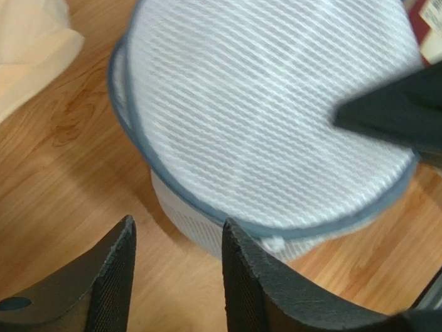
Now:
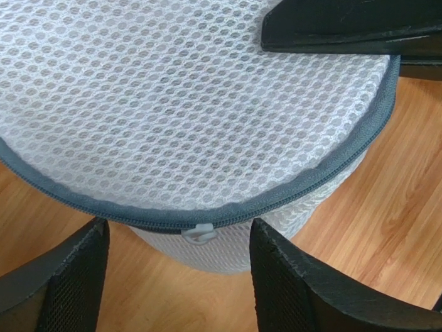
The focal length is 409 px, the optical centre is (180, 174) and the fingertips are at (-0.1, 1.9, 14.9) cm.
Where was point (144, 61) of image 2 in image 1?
[250, 115]
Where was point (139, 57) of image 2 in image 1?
[248, 111]
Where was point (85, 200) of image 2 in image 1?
[200, 204]
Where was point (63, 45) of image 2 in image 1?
[202, 94]
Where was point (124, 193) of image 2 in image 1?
[227, 205]
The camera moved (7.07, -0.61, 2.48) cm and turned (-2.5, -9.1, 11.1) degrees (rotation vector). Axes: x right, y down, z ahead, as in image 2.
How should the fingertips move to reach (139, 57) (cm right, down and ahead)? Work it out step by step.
Same point in image 1: (248, 111)
Lens distortion: small
Without the rotation = (248, 111) rotated by (2.5, 9.1, -11.1) degrees = (302, 71)
Parallax in x = 302 − 139 = 163 px
Pixels from centre = 302 − 180 = 122 px
Depth = (focal length × move right − pixels from centre × move ahead) / parallax = (409 × 7.07 − 122 × 2.48) / 163 = (2891.63 − 302.56) / 163 = 2589.07 / 163 = 15.9 cm
Right of the camera = (x − centre x) × depth / focal length = (139 − 180) × 15.9 / 409 = -1.6 cm
Down from the camera = (y − centre y) × depth / focal length = (57 − 174) × 15.9 / 409 = -4.5 cm
Offset = (right, down, depth) − fingertips = (-1.6, -4.5, 15.9) − (-0.1, 1.9, 14.9) = (-1.5, -6.4, 1.0) cm
Between the fingers? no
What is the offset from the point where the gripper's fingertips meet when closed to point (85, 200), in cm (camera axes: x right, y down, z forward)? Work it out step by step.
Same point in image 1: (200, 204)
Lens distortion: small
Without the rotation = (200, 204) rotated by (2.5, 9.1, -11.1) degrees = (270, 176)
Parallax in x = 270 − 85 = 185 px
Pixels from centre = 270 − 180 = 90 px
Depth = (focal length × move right − pixels from centre × move ahead) / parallax = (409 × 7.07 − 90 × 2.48) / 185 = (2891.63 − 223.2) / 185 = 2668.43 / 185 = 14.4 cm
Right of the camera = (x − centre x) × depth / focal length = (85 − 180) × 14.4 / 409 = -3.3 cm
Down from the camera = (y − centre y) × depth / focal length = (200 − 174) × 14.4 / 409 = 0.9 cm
Offset = (right, down, depth) − fingertips = (-3.3, 0.9, 14.4) − (-0.1, 1.9, 14.9) = (-3.2, -1.0, -0.5) cm
Between the fingers? maybe
